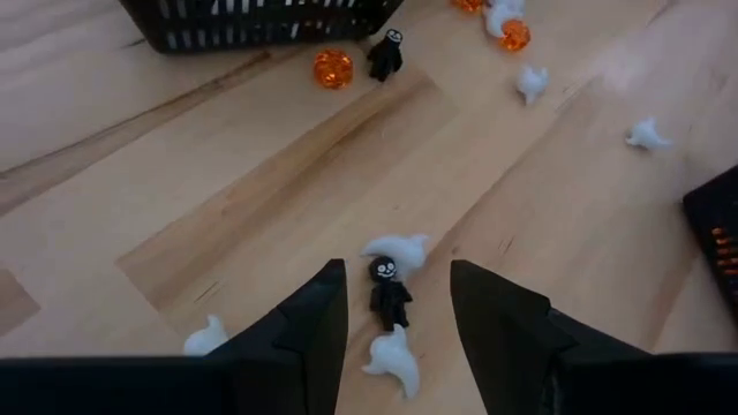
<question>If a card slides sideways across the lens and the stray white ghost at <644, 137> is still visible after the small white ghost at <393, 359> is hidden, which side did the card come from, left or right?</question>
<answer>Left</answer>
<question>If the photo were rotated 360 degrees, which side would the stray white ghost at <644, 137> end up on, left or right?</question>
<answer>Right</answer>
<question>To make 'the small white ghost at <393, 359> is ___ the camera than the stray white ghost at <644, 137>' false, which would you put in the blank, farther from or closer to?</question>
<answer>Farther from</answer>
